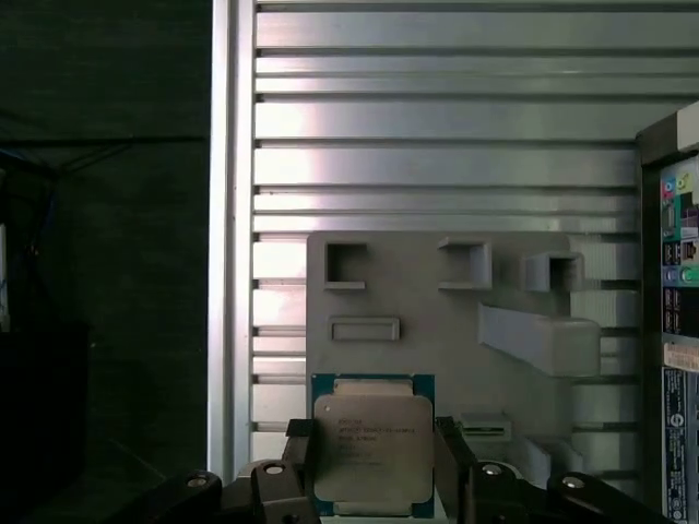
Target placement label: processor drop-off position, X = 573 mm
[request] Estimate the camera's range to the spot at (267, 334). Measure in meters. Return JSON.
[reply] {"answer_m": 0.366}
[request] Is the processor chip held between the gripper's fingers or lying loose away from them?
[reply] The processor chip is held between the gripper's fingers.
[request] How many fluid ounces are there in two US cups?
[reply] 16 US fluid ounces
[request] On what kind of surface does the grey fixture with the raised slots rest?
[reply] A ribbed metal surface
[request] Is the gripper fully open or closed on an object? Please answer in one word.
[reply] Closed
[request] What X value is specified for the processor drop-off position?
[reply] The specified X value for the processor drop-off position is 573 mm.
